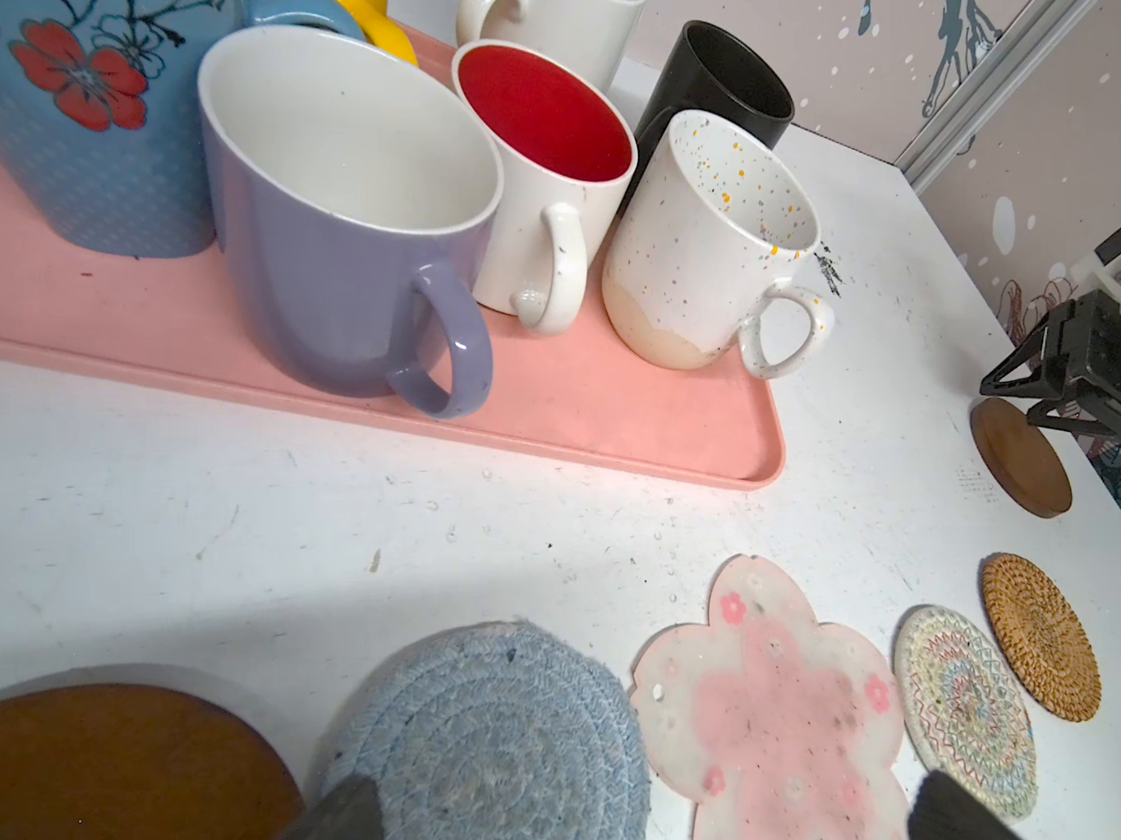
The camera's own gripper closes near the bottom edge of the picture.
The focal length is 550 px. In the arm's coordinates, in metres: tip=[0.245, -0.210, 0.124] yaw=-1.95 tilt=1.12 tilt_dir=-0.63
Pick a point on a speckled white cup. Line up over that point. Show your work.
Speckled white cup: pixel (719, 231)
Spot straight below the gripper: (478, 838)
Offset right in the picture ≈ 0.051 m
Offset up in the picture ≈ 0.210 m
Picture right, in the arm's axes = (cos(yaw), sin(yaw)) = (cos(-1.95), sin(-1.95)) = (-0.370, -0.929)
Picture up, in the arm's axes = (-sin(yaw), cos(yaw)) = (0.929, -0.370)
Move = offset right × picture right + offset up × picture up = 0.051 × (-0.370, -0.929) + 0.210 × (0.929, -0.370) = (0.176, -0.125) m
New position = tip + move = (0.245, -0.210) + (0.176, -0.125) = (0.421, -0.335) m
Distance to move = √(0.176² + (-0.125)²) = 0.216 m
Lined up before moving (within 0.02 m)? 0.216 ≥ 0.02, so no
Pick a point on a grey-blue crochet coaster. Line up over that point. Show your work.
Grey-blue crochet coaster: pixel (494, 730)
Spot straight below the gripper: (478, 838)
Offset right in the picture ≈ 0.001 m
Offset up in the picture ≈ 0.030 m
Picture right, in the arm's axes = (cos(yaw), sin(yaw)) = (cos(-1.95), sin(-1.95)) = (-0.370, -0.929)
Picture up, in the arm's axes = (-sin(yaw), cos(yaw)) = (0.929, -0.370)
Move = offset right × picture right + offset up × picture up = 0.001 × (-0.370, -0.929) + 0.030 × (0.929, -0.370) = (0.028, -0.012) m
New position = tip + move = (0.245, -0.210) + (0.028, -0.012) = (0.273, -0.222) m
Distance to move = √(0.028² + (-0.012)²) = 0.030 m
Lined up before moving (within 0.02 m)? 0.030 ≥ 0.02, so no
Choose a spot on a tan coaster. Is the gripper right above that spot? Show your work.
Tan coaster: pixel (1036, 627)
Spot straight below the gripper: (478, 838)
Offset right in the picture ≈ 0.362 m
Offset up in the picture ≈ 0.119 m
Picture right, in the arm's axes = (cos(yaw), sin(yaw)) = (cos(-1.95), sin(-1.95)) = (-0.370, -0.929)
Picture up, in the arm's axes = (-sin(yaw), cos(yaw)) = (0.929, -0.370)
Move = offset right × picture right + offset up × picture up = 0.362 × (-0.370, -0.929) + 0.119 × (0.929, -0.370) = (-0.023, -0.380) m
New position = tip + move = (0.245, -0.210) + (-0.023, -0.380) = (0.222, -0.590) m
Distance to move = √((-0.023)² + (-0.380)²) = 0.381 m
Lined up (within 0.02 m)? 0.381 ≥ 0.02, so no
